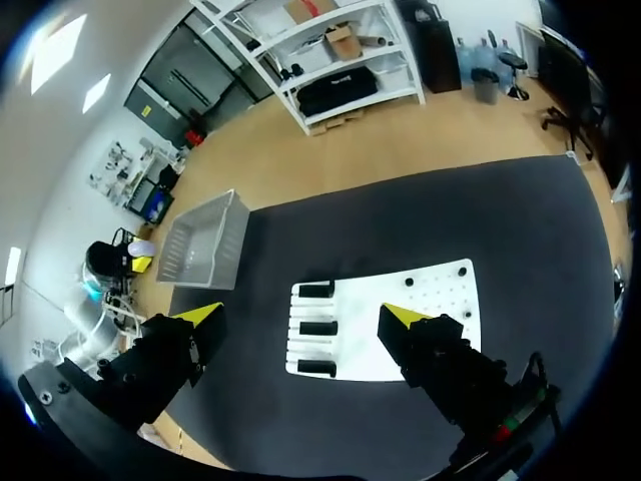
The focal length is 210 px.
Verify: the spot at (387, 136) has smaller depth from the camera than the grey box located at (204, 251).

no

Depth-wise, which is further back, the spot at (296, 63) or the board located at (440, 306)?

spot at (296, 63)

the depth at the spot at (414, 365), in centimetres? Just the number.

6.3

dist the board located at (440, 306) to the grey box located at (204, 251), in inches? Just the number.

23.8

